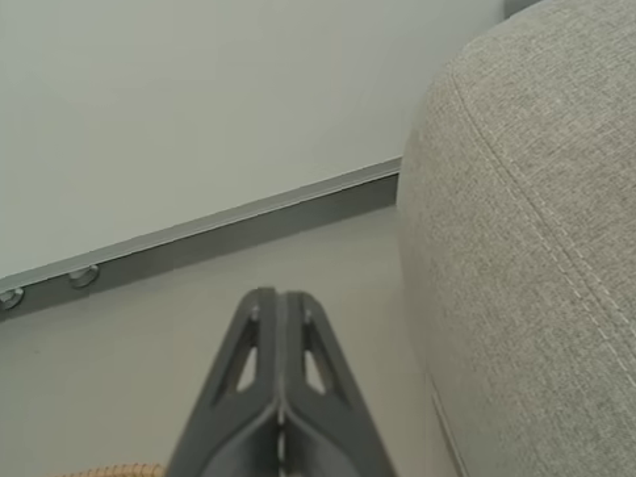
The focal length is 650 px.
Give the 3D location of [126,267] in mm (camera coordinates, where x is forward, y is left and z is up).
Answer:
(815, 247, -38)

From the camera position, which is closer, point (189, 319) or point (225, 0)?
point (225, 0)

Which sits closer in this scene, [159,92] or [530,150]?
[530,150]

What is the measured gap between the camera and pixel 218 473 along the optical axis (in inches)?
2.73

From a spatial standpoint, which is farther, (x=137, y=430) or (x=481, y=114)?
(x=137, y=430)

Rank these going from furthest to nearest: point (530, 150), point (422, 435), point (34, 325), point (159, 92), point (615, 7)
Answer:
1. point (34, 325)
2. point (159, 92)
3. point (422, 435)
4. point (615, 7)
5. point (530, 150)

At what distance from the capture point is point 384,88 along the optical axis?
0.67 m

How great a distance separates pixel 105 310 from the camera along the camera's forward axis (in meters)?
0.76

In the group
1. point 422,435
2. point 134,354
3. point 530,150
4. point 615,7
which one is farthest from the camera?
point 134,354

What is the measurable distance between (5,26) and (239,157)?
0.26 metres

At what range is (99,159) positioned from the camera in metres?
0.65

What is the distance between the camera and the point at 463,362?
315 millimetres

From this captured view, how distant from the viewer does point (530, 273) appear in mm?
263

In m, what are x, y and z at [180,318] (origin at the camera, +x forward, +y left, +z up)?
(0.725, 0.157, -0.092)

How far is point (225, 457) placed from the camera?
7.1 cm

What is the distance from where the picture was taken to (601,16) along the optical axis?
32.4 centimetres

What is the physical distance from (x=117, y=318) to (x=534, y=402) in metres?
0.60

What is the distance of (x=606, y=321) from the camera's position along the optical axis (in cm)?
22.8

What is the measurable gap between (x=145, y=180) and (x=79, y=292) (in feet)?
0.70

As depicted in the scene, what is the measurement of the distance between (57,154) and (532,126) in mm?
500

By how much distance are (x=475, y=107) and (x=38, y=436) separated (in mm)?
557

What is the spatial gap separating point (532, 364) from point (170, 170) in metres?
0.51

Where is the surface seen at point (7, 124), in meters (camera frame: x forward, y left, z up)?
(0.610, 0.305, 0.113)
